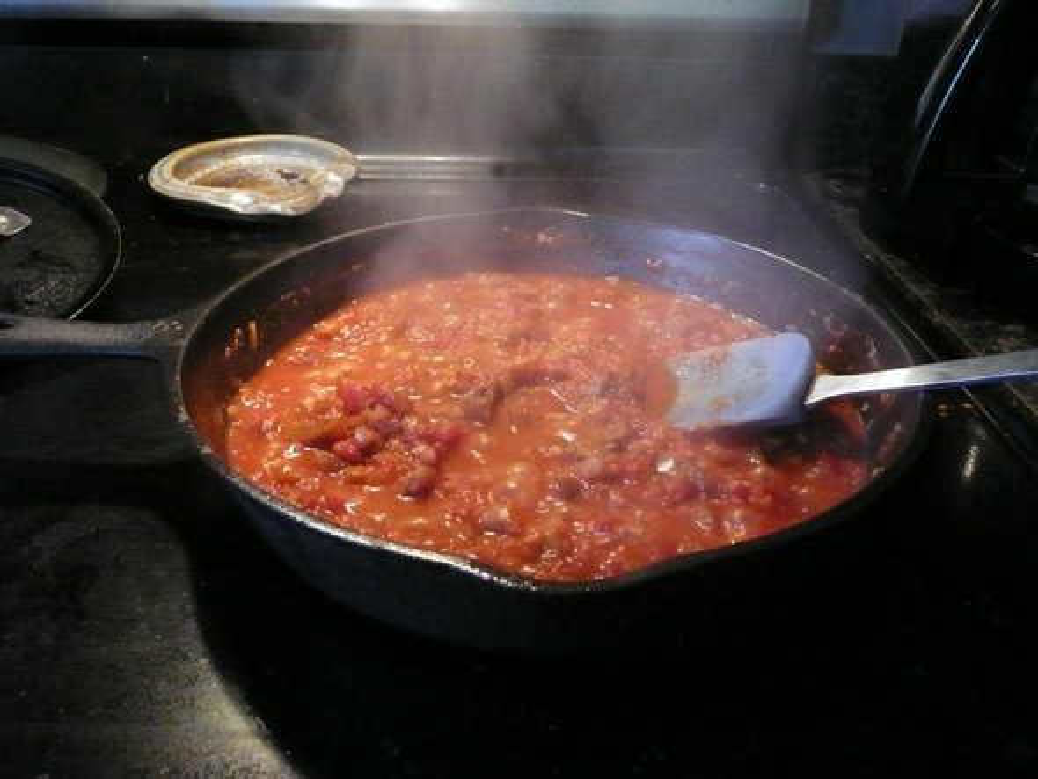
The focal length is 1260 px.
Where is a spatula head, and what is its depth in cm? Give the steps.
Position in the image: (743, 382)
Edges: (665, 414), (813, 366)
Size in the image = sqrt((813 - 665)^2 + (414 - 366)^2) = 156 px
Physical size: about 6.9 cm
Distance = focal length * physical size / size in the image = 1260 * 6.9 / 156 = 55.7 cm
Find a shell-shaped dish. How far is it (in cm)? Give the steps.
Position in the image: (255, 174)
Edges: (148, 180), (356, 171)
Size in the image = sqrt((356 - 148)^2 + (180 - 171)^2) = 208 px
Physical size: about 12.9 cm
Distance = focal length * physical size / size in the image = 1260 * 12.9 / 208 = 78.1 cm
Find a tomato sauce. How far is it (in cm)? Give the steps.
Position in the image: (528, 426)
Edges: (233, 400), (861, 463)
Size in the image = sqrt((861 - 233)^2 + (463 - 400)^2) = 631 px
Physical size: about 27.7 cm
Distance = focal length * physical size / size in the image = 1260 * 27.7 / 631 = 55.3 cm
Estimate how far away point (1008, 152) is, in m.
0.654
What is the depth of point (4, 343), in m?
0.507
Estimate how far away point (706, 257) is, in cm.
65.4
